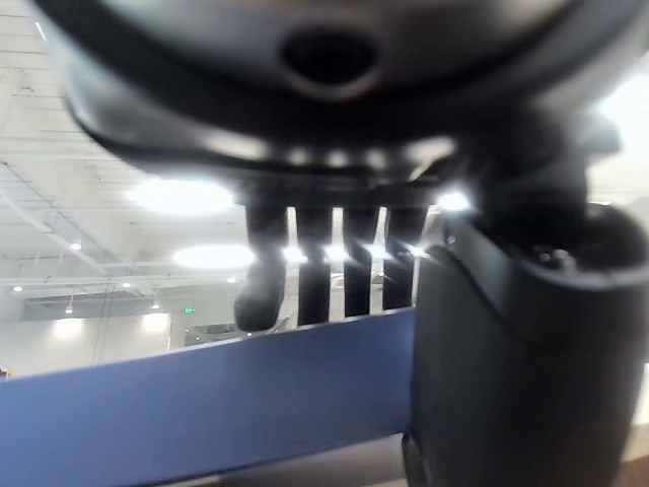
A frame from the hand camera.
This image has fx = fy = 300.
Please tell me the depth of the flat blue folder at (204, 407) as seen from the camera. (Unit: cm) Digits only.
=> 8.0
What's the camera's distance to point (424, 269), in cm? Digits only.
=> 6.4
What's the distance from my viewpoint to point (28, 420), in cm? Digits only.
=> 5.3
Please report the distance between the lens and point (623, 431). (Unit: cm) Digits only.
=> 5.0
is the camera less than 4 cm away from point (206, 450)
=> no
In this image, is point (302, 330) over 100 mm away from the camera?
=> no
